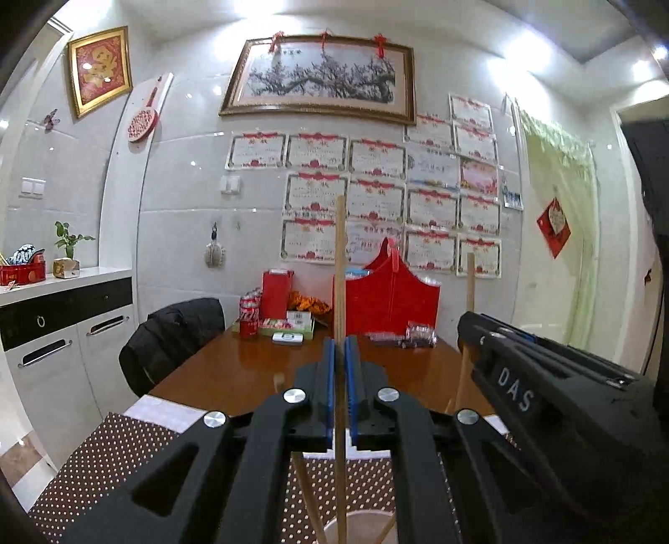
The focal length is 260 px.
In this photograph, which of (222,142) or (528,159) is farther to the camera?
(528,159)

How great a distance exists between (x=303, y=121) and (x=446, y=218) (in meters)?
0.82

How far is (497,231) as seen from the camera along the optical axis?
1.14 metres

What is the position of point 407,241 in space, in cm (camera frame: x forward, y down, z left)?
(112.6, -17.3, -31.8)

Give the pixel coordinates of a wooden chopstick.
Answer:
(340, 268)

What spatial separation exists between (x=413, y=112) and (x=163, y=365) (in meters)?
1.42

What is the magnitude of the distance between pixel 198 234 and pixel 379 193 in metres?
0.86

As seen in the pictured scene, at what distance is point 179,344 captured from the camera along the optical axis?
0.65m

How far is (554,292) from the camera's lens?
131.1 cm

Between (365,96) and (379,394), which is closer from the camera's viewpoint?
(379,394)

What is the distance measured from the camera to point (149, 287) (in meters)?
1.10

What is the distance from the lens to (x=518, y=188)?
111.6 cm

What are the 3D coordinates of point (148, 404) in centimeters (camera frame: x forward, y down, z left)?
(35.1, 23.7, 35.9)

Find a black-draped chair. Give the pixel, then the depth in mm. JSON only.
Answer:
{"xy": [175, 335], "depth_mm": 643}

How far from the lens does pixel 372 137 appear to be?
1.06 m

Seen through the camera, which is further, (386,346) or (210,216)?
(210,216)

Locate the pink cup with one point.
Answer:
(363, 527)

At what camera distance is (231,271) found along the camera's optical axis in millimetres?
1110

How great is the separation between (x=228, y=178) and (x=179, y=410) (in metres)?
1.02

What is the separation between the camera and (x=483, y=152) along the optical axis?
1.08 m
